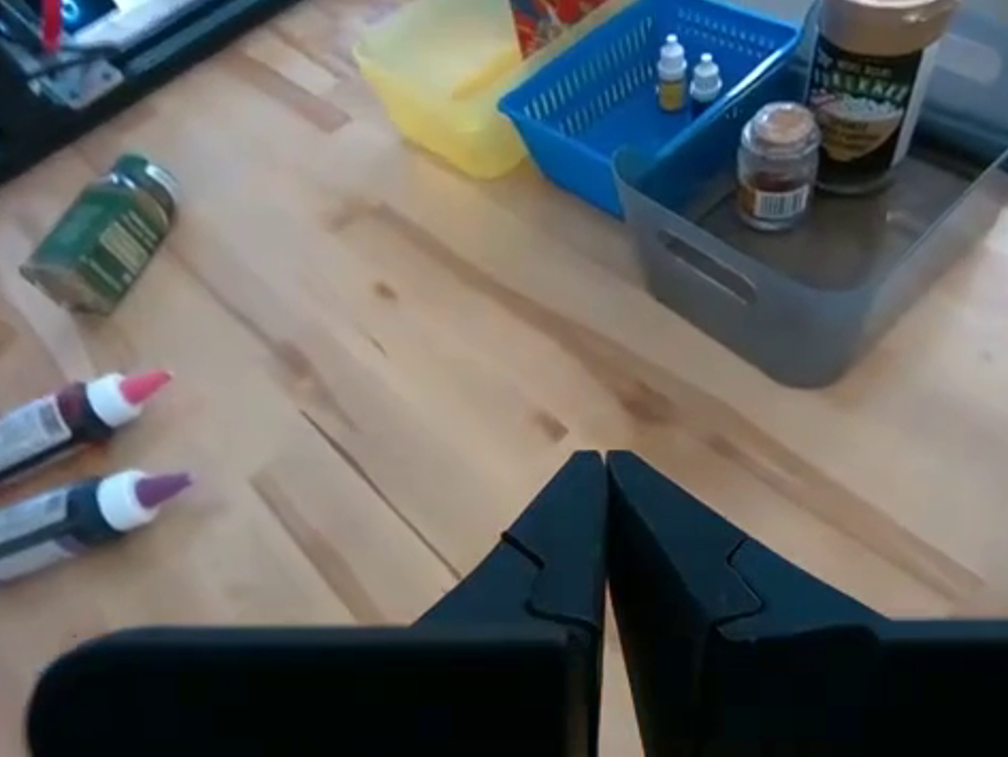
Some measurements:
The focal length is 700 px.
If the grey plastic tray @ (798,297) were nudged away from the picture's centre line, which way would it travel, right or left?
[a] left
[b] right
[b] right
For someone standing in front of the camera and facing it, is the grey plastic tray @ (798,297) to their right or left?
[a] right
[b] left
[b] left
